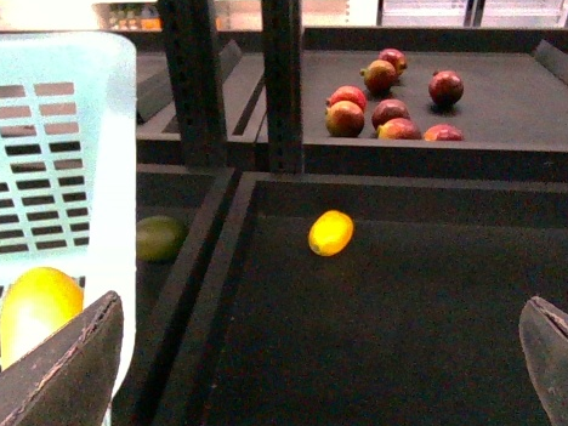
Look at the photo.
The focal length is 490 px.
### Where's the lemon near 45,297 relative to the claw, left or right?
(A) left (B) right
A

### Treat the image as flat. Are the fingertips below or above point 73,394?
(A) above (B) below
A

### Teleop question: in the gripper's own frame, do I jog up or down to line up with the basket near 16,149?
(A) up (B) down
B

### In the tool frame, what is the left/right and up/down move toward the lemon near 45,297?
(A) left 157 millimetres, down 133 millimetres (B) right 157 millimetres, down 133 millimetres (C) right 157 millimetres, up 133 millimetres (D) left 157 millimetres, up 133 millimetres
A

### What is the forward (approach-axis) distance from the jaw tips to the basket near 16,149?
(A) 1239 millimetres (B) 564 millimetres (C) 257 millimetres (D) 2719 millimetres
C

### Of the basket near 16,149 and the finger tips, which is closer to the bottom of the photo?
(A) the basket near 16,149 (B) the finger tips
B

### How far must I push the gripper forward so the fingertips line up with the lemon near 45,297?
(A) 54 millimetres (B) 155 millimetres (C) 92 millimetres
B

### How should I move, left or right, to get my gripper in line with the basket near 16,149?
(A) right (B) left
B

